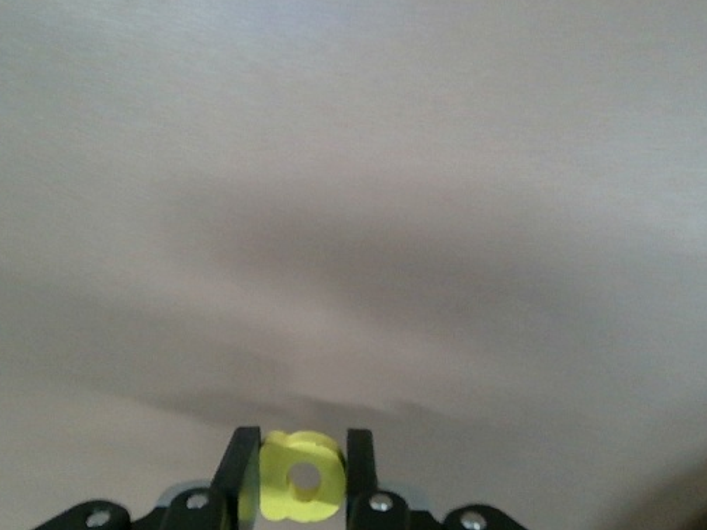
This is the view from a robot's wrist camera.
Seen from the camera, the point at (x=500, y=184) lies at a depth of 0.18m.
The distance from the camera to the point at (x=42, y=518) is 0.21m.
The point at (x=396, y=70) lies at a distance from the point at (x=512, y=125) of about 0.04m.
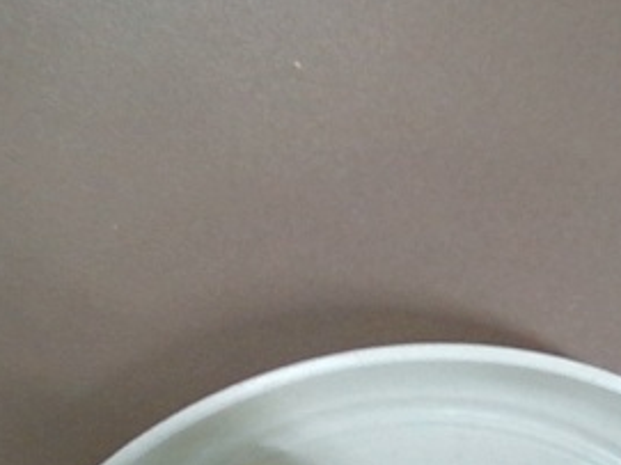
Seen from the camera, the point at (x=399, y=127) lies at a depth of 0.19m.
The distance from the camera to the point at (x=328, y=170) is 0.19m.
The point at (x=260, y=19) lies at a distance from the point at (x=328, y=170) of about 0.03m.
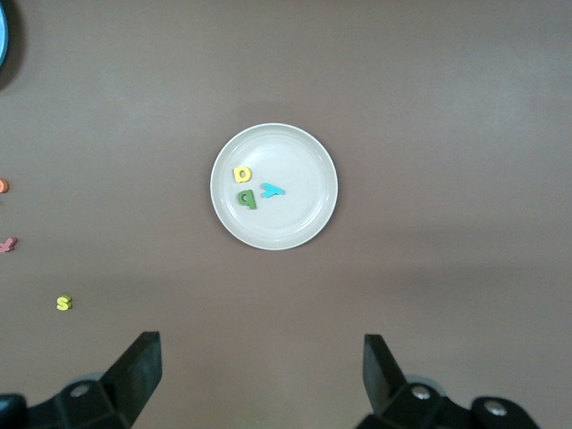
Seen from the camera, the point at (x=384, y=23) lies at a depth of 0.52m.
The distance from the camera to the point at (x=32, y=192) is 0.57m.
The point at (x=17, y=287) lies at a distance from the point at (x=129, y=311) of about 0.20m.
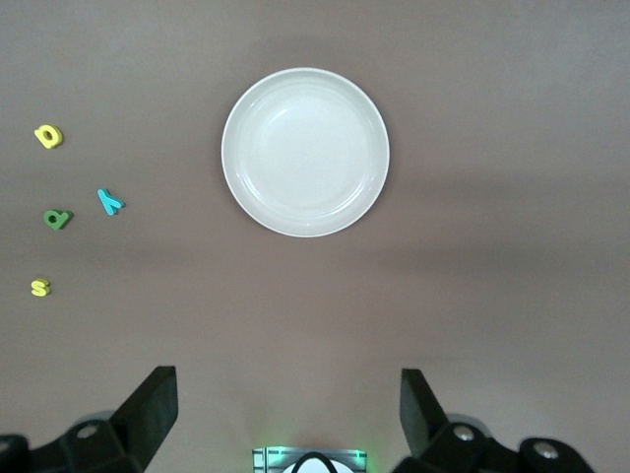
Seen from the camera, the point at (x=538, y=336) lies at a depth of 0.56m.
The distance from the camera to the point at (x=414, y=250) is 0.51m.
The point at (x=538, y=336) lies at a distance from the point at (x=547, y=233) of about 0.16m.
